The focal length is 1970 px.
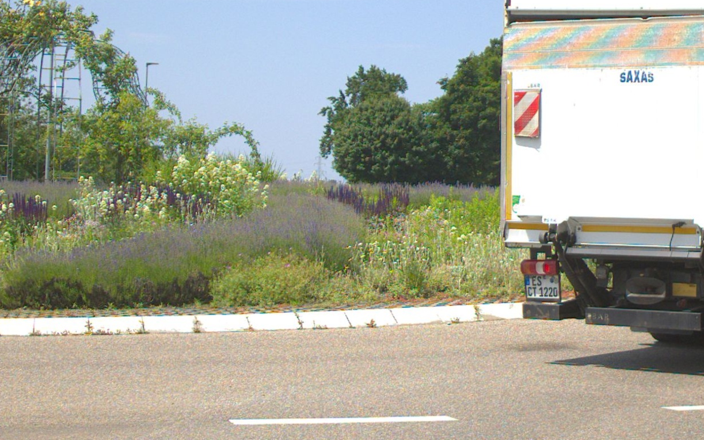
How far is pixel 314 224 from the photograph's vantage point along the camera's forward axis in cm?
2253

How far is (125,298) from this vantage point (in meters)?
19.9

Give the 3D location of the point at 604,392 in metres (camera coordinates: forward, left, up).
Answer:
(14.64, -1.88, -1.27)

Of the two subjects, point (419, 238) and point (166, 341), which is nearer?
point (166, 341)

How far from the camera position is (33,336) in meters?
18.6

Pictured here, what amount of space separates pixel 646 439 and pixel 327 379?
389cm

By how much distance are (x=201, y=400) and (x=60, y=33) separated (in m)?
15.8

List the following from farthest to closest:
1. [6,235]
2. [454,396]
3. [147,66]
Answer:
[147,66]
[6,235]
[454,396]

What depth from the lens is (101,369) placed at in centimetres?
1599

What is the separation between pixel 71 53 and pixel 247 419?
1962cm

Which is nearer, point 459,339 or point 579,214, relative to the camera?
point 579,214

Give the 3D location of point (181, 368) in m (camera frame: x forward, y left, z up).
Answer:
(16.14, 1.40, -1.20)

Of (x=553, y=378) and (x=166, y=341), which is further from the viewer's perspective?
(x=166, y=341)

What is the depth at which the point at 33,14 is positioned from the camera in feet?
97.1

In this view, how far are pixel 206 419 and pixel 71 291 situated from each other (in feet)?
23.9

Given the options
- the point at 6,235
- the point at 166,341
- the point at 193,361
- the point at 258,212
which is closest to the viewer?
the point at 193,361

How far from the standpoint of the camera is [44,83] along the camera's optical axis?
30.5m

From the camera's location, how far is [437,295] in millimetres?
21200

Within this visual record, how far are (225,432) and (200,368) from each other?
401 cm

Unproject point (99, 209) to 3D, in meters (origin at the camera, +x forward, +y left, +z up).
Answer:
(23.48, 2.99, 0.12)

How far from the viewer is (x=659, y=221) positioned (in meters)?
15.2

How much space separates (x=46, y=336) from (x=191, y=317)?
141 centimetres

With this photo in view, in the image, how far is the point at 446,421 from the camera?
42.3 ft
